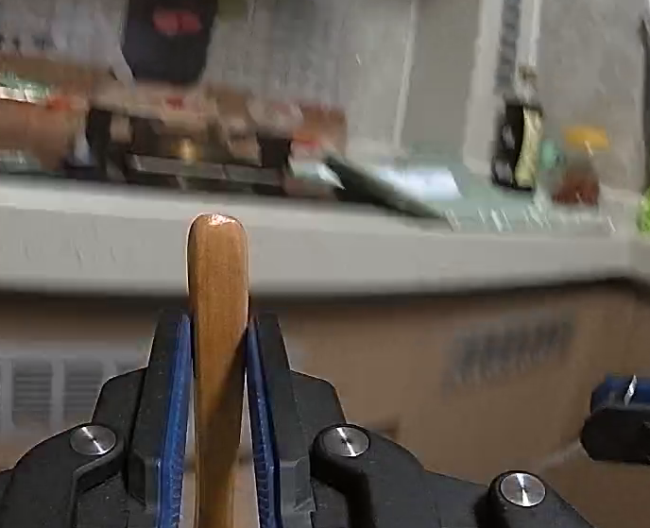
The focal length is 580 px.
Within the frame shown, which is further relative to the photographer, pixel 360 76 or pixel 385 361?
pixel 360 76

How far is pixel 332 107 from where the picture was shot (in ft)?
3.696

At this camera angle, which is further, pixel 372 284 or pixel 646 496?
pixel 646 496

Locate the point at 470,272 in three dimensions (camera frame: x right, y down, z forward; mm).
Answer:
(143, 11, 557)

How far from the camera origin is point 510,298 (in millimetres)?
659

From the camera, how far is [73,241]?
0.327 metres

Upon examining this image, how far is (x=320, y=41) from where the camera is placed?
1.067m

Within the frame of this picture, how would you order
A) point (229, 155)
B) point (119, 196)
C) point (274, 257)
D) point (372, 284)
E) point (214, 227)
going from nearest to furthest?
point (214, 227) → point (119, 196) → point (274, 257) → point (372, 284) → point (229, 155)

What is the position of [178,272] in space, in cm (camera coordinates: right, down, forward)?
(-9.6, 0.6, 37.5)

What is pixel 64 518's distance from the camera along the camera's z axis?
0.065 meters

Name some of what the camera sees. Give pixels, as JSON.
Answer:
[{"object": "wooden spoon", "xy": [213, 491]}]

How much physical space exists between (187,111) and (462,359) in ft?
2.046

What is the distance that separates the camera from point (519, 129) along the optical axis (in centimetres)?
108.6

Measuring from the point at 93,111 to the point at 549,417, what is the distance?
2.605ft

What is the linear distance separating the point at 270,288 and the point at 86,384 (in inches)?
5.93

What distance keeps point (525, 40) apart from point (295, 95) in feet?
1.708

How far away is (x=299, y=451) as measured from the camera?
0.083 metres

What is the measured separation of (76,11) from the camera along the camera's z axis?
0.791 metres
